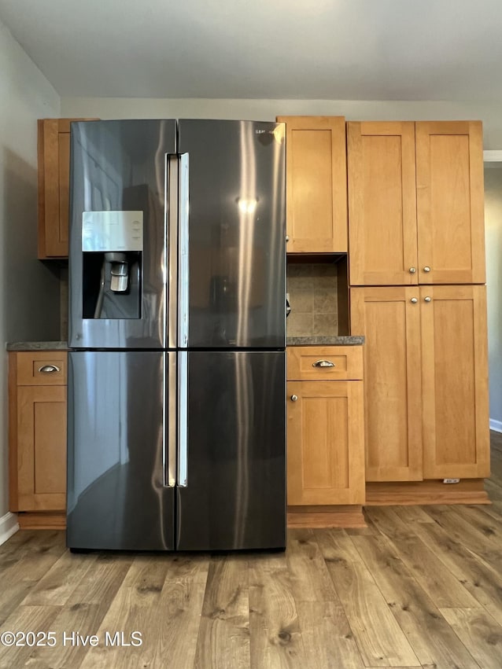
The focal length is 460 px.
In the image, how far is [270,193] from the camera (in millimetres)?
1936

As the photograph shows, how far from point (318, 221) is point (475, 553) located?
176cm

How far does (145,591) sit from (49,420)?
950mm

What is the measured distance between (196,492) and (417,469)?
51.0 inches

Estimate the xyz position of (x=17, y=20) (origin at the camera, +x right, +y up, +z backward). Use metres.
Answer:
(-1.08, 1.46, -2.14)

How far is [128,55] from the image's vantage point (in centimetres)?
242

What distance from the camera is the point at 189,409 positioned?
74.7 inches

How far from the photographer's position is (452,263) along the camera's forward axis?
8.46 feet

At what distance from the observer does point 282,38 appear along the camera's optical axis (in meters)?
2.27

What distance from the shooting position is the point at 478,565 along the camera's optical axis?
1832 millimetres

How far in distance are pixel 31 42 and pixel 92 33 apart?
1.14ft

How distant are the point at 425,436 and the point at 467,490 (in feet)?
1.36

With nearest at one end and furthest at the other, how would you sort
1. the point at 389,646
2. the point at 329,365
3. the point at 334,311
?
the point at 389,646 < the point at 329,365 < the point at 334,311

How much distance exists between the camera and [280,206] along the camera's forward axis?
1.95 metres

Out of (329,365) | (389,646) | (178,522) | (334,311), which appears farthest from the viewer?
(334,311)

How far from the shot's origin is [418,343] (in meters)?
2.55

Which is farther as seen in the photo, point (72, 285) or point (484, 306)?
point (484, 306)

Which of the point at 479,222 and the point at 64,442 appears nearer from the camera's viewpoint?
the point at 64,442

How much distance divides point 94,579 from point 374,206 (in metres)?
2.23

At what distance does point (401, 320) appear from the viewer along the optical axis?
8.38 feet

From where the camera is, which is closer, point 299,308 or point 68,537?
point 68,537

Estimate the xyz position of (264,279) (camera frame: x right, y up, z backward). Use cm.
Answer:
(6, 23, -192)

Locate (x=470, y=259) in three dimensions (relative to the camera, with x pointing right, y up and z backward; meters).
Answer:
(1.22, 0.42, -2.58)
